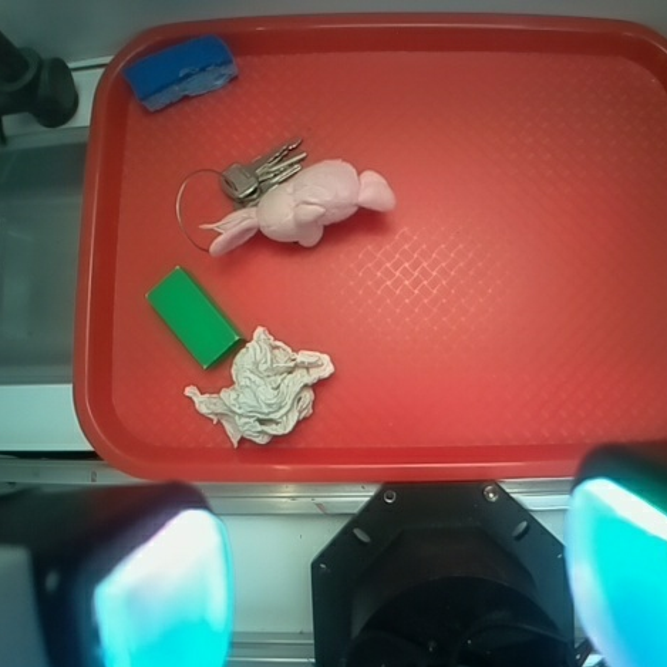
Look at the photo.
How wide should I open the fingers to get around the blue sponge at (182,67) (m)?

Roughly 0.036 m

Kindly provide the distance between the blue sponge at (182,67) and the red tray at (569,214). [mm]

Roughly 277 mm

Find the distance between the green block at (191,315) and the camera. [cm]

Roughly 29.1 cm

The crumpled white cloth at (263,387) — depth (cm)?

Roughly 28.4 cm

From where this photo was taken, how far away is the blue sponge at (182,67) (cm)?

Roughly 29.9 cm

